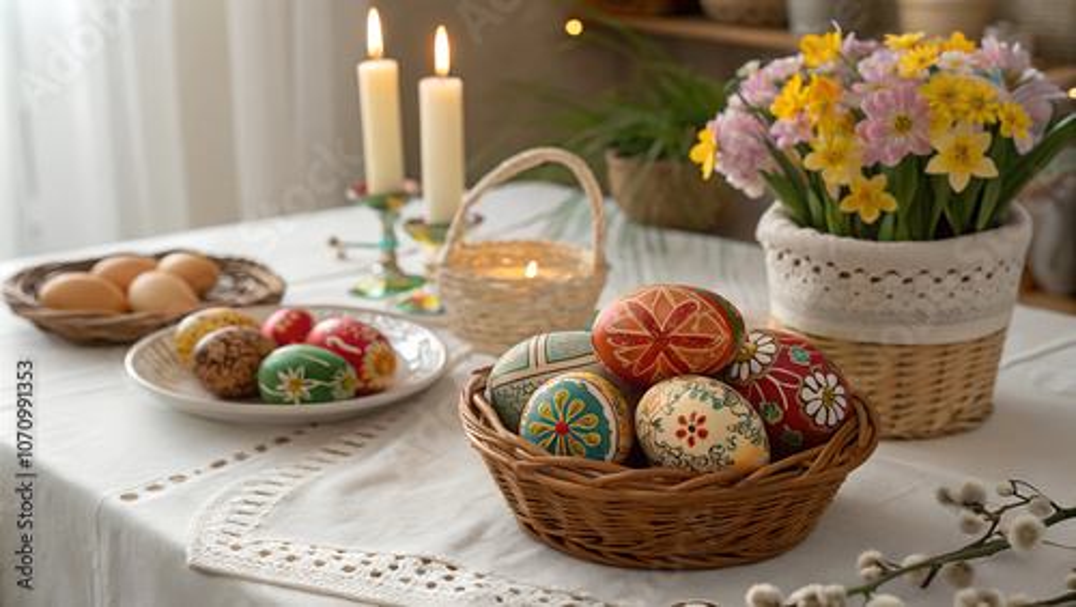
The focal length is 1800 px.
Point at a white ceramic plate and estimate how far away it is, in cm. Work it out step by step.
Position in the image: (203, 401)
Edges: (134, 379), (444, 362)
Size in the image = √((444 − 134)² + (379 − 362)²) = 310 px
True size ≈ 19.2 cm
Distance from the camera = focal length × true size / size in the image = 1800 × 19.2 / 310 = 111.5 cm
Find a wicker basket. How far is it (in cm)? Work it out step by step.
Position in the image: (663, 498)
Edges: (500, 489), (827, 502)
Size in the image = √((827 − 500)² + (502 − 489)²) = 327 px
True size ≈ 16.0 cm
Distance from the camera = focal length × true size / size in the image = 1800 × 16.0 / 327 = 88.1 cm
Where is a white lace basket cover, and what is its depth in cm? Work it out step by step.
Position in the image: (894, 283)
Edges: (769, 280), (1018, 285)
Size in the image = √((1018 − 769)² + (285 − 280)²) = 249 px
True size ≈ 14.2 cm
Distance from the camera = focal length × true size / size in the image = 1800 × 14.2 / 249 = 102.7 cm
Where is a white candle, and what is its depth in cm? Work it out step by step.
Position in the image: (442, 138)
Edges: (442, 26), (442, 222)
Size in the image = 222 − 26 = 196 px
True size ≈ 14.0 cm
Distance from the camera = focal length × true size / size in the image = 1800 × 14.0 / 196 = 128.6 cm
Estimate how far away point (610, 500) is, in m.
0.86
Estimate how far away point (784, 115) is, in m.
1.01
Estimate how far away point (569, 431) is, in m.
0.89
